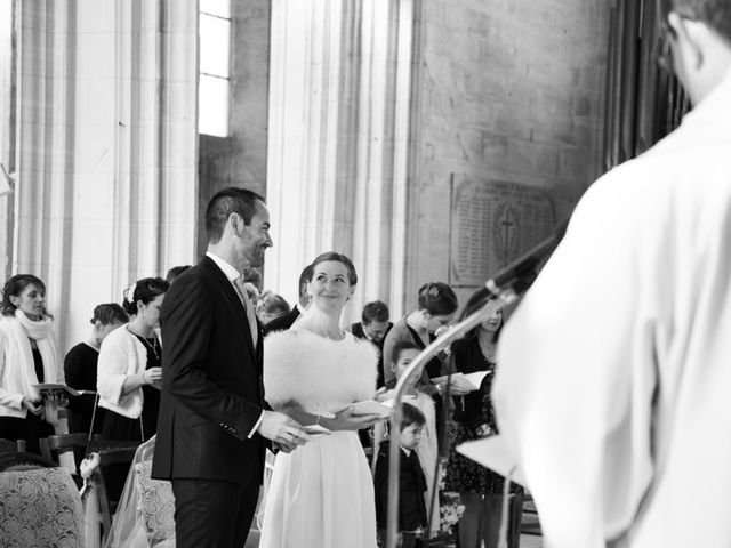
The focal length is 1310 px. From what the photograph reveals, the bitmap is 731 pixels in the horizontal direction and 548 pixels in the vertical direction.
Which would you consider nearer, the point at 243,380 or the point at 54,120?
the point at 243,380

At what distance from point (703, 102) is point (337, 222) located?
9761 millimetres

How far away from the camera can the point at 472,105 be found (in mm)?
13195

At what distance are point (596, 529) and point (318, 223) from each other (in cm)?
981

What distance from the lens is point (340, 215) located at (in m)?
11.5

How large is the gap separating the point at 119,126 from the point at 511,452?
7.44 m

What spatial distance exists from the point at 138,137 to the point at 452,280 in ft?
16.0

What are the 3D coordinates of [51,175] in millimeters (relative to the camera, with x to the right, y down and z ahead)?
(-2081, -656, 8680)

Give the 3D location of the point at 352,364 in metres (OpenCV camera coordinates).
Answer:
(-0.06, 0.39, 5.56)

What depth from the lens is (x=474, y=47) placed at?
13219 mm

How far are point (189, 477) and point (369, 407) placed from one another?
1.10m

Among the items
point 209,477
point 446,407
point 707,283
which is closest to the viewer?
point 707,283

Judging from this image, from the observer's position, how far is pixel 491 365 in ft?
23.7

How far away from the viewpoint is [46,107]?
866 centimetres

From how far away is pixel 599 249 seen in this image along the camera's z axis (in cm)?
166

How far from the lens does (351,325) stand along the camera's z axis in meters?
10.4

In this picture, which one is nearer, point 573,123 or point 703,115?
point 703,115

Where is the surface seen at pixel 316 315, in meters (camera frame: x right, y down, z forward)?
(-0.21, 0.18, 5.66)

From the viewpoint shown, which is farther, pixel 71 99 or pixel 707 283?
pixel 71 99

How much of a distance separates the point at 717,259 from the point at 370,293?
401 inches

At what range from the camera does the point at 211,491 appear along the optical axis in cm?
431

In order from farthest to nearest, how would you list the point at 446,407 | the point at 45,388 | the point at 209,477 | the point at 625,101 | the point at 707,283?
the point at 625,101
the point at 45,388
the point at 209,477
the point at 446,407
the point at 707,283

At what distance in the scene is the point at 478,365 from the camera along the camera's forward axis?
23.8 feet
